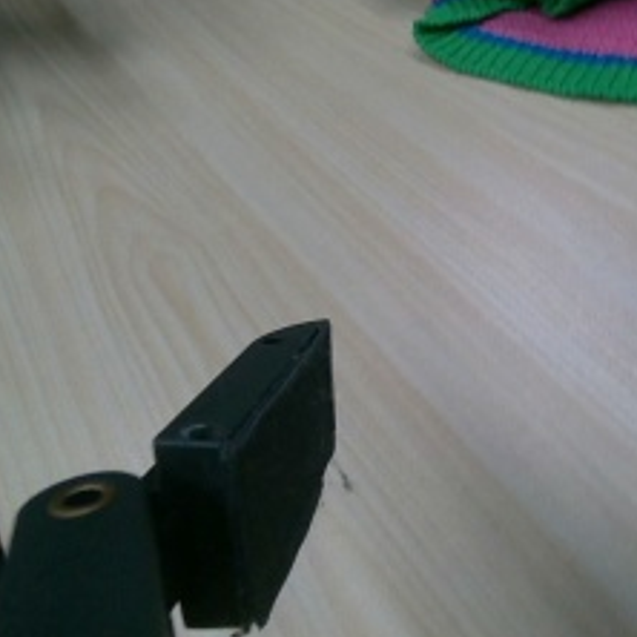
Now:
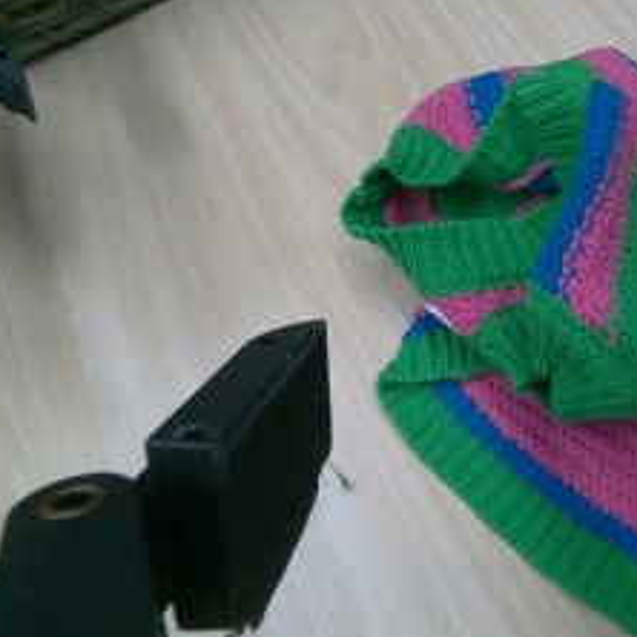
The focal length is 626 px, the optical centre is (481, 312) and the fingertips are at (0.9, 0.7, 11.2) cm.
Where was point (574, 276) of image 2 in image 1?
out of view
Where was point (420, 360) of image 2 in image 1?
[444, 14]
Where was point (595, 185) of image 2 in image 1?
out of view
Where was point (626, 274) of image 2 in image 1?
out of view
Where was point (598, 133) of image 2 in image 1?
out of view
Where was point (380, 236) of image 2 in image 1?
out of view
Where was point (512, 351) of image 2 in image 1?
out of view
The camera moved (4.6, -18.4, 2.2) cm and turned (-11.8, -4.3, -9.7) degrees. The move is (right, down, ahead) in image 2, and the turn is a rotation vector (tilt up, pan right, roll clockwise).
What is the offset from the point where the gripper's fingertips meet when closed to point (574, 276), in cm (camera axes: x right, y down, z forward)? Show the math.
In image 1: out of view, so can't triangulate
Depth ≈ 15.5 cm
Right of the camera = (x - centre x) × depth / focal length = (574 - 481) × 15.5 / 626 = 2.3 cm
Down from the camera = (y - centre y) × depth / focal length = (276 - 312) × 15.5 / 626 = -0.9 cm
From the fingertips = (right, down, depth) - fingertips = (2.3, -0.9, 15.5) - (0.9, 0.7, 11.2) = (1.4, -1.6, 4.3) cm
Between the fingers? no
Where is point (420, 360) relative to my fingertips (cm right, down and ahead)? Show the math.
In image 1: (444, 14)
Lens distortion: small
Without the rotation = (444, 14) rotated by (11.8, 4.3, 9.7) degrees = (559, -162)
Disparity in y = -162 - 360 = -522 px
Pixels from centre = -162 - 312 = -474 px
Depth = (focal length × move down - pixels from centre × move ahead) / disparity = (626 × (-18.4) - (-474) × 2.2) / (-522) = (-11518.4 - (-1042.8)) / (-522) = -10475.6 / (-522) = 20.1 cm
Right of the camera = (x - centre x) × depth / focal length = (420 - 481) × 20.1 / 626 = -2.0 cm
Down from the camera = (y - centre y) × depth / focal length = (360 - 312) × 20.1 / 626 = 1.5 cm
From the fingertips = (right, down, depth) - fingertips = (-2.0, 1.5, 20.1) - (0.9, 0.7, 11.2) = (-2.9, 0.8, 8.9) cm
Between the fingers? no
